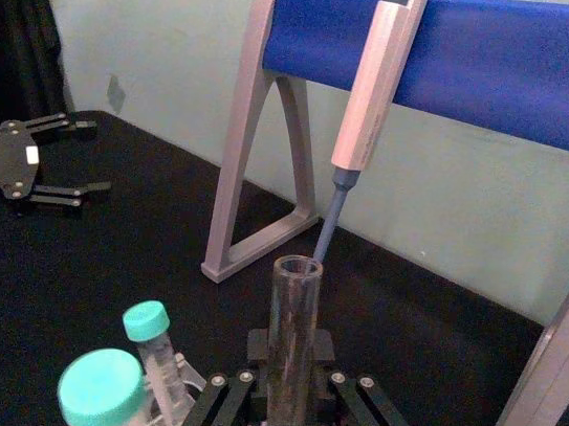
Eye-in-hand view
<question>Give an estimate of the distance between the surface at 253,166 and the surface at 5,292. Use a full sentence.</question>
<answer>The distance separating the surface at 253,166 and the surface at 5,292 is roughly 33.4 cm.</answer>
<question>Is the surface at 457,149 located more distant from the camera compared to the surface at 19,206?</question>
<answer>yes</answer>
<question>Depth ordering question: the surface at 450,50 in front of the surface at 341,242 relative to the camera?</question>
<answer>yes</answer>
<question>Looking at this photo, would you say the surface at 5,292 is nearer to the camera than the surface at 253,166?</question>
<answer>yes</answer>
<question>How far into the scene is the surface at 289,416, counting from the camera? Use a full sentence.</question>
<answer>Measured from the camera, the surface at 289,416 is 14.4 cm away.</answer>
